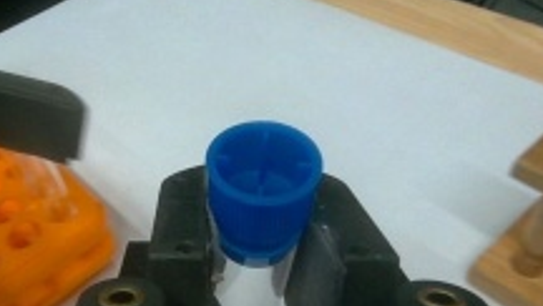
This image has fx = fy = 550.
Quick one: depth of the surface at (385, 214)? Measure in millimeters. A rough figure will do. Reply in plain English.
Relative to the camera, the surface at (385, 214) sits at a depth of 315 mm.
Give the 3D distance separating the surface at (3, 252) and the surface at (38, 61). Measure in millimeters. A rough figure will do. Reply in plain English.
Straight-line distance, the surface at (3, 252) to the surface at (38, 61): 256 mm.
Which has the larger distance to the camera, the surface at (358, 28) or the surface at (3, 252)? Reply in plain English.
As for the surface at (358, 28) and the surface at (3, 252), the farther away is the surface at (358, 28).
Please tell me the depth of the surface at (101, 84) as seen from the camera. Measure in millimeters. A rough figure will do. Reply in plain English.
Relative to the camera, the surface at (101, 84) sits at a depth of 422 mm.
